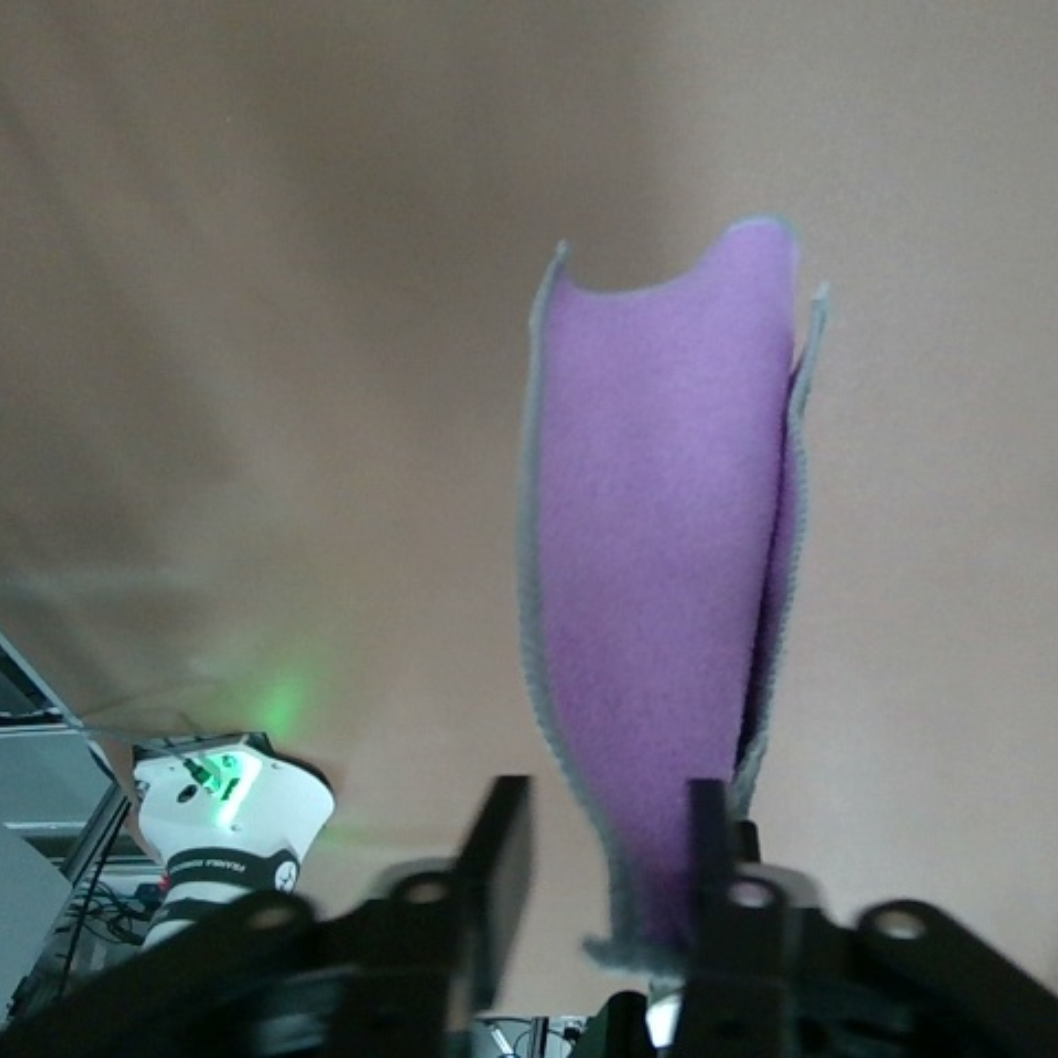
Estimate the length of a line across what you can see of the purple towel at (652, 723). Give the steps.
Real size ≈ 14.4 cm
Edge pixels: (637, 969), (680, 276)
Size in the image = sqrt((680 - 637)^2 + (969 - 276)^2) = 694 px
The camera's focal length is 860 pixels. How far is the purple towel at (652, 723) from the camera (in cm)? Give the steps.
Depth = focal length * real size / size in the image = 860 * 14.4 / 694 = 17.8 cm
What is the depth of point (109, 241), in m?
0.568
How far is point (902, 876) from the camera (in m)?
1.062
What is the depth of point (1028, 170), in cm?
52.6
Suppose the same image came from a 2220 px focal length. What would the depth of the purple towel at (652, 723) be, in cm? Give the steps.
Depth = focal length * real size / size in the image = 2220 * 14.4 / 694 = 46.1 cm
